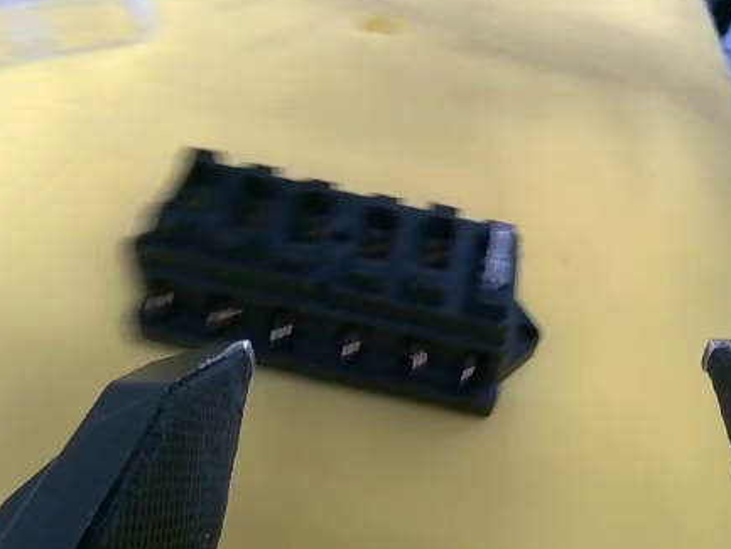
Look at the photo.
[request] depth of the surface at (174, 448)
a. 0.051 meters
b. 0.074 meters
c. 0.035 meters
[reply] b
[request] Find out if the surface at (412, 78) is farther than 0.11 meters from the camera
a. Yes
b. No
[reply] a
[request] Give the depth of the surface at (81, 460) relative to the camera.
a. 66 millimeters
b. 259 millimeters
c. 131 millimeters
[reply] a
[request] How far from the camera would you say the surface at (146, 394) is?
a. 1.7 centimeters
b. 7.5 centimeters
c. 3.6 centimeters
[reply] b
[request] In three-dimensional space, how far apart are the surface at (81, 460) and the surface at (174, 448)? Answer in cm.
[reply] 1.0 centimeters
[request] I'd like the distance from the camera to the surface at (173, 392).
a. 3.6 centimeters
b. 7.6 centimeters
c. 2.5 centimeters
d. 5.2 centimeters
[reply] b
